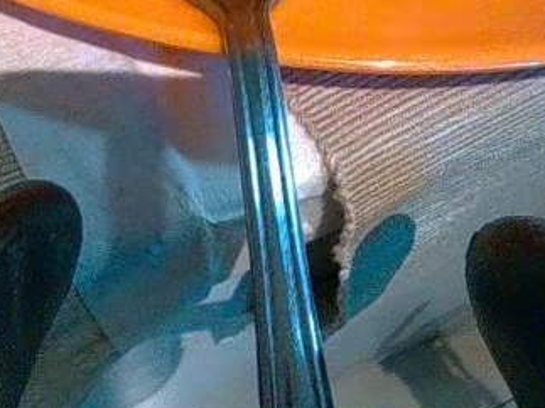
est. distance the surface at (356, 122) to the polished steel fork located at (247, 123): 2.8 centimeters.
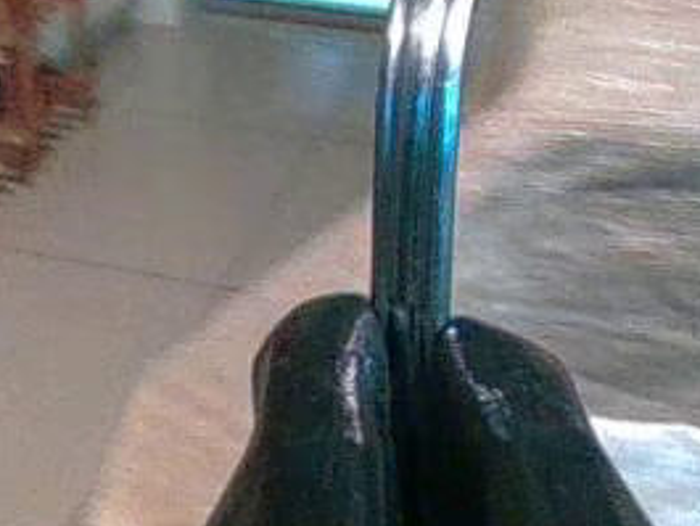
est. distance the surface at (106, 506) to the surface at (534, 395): 23.4 centimeters.
